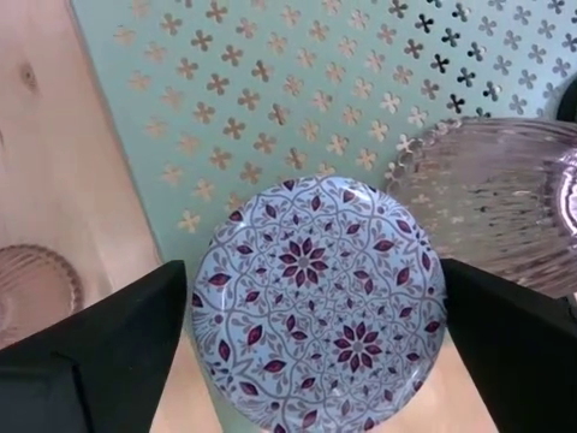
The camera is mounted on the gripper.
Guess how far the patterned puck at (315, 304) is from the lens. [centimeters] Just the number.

8.8

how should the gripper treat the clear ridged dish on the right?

gently, it may be breakable

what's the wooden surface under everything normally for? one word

support

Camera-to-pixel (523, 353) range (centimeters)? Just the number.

7.5

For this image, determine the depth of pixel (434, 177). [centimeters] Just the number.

12.5

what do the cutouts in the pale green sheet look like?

They're small flower shapes repeated in rows.

